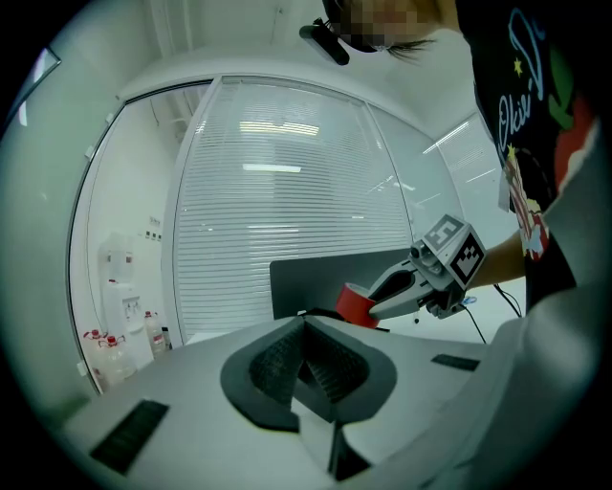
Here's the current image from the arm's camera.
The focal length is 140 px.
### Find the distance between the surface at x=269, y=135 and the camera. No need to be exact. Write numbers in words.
sixty-three centimetres

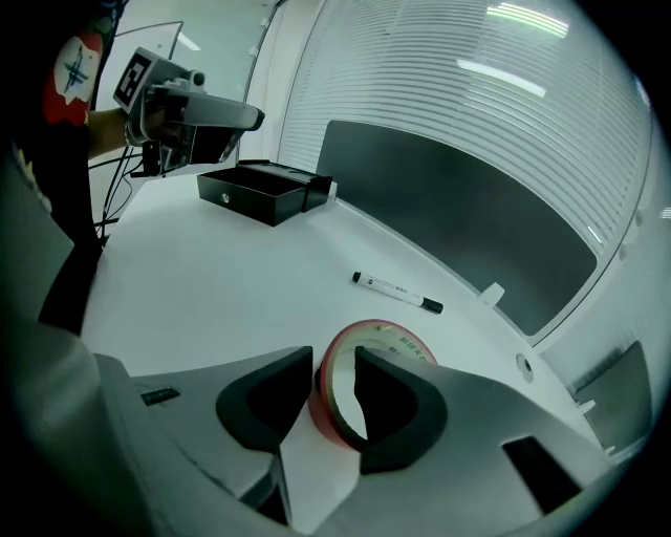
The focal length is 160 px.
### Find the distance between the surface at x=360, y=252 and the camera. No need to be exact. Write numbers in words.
twenty-eight centimetres

